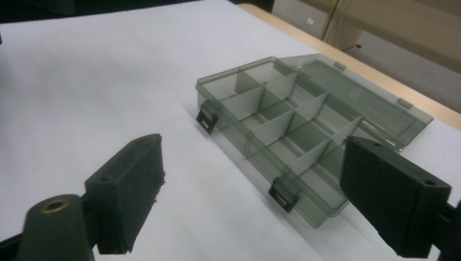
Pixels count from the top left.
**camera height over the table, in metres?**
0.202 m.

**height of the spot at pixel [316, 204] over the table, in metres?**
0.035 m.

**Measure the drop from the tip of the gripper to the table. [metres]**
0.118 m.

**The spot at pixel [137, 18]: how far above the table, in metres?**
0.000 m.

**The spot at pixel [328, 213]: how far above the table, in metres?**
0.037 m.

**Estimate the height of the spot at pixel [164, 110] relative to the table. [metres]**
0.000 m.

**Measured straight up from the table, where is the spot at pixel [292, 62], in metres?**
0.021 m.

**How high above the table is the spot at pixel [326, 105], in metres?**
0.028 m.

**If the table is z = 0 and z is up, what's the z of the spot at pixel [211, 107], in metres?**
0.033 m.

